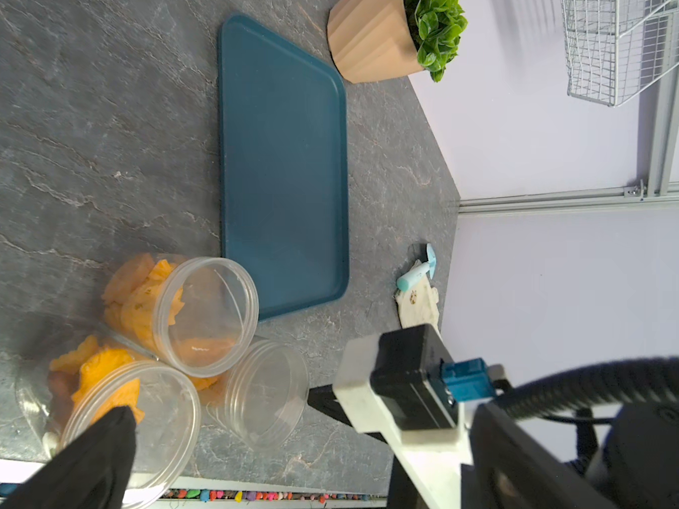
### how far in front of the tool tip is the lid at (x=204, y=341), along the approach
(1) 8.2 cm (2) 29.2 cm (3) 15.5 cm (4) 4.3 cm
(1) 8.2 cm

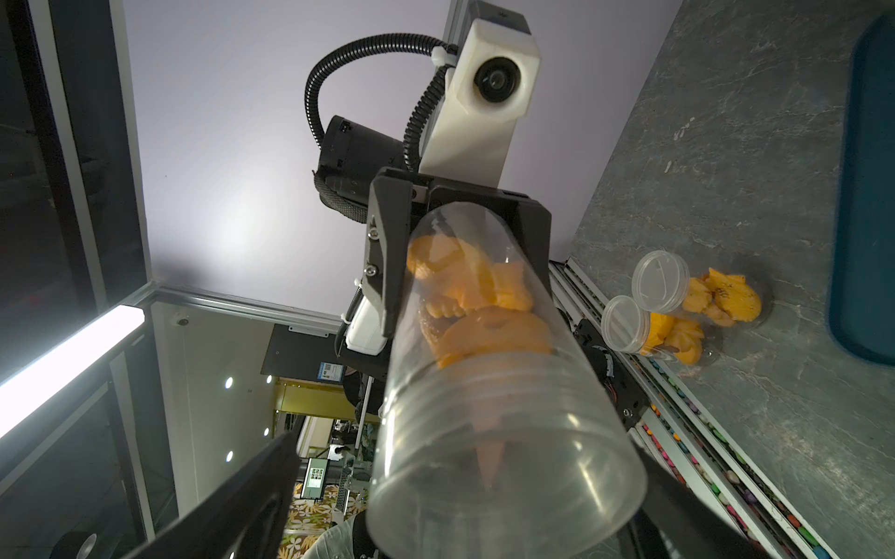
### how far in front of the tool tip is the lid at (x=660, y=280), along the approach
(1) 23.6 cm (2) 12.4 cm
(1) 23.6 cm

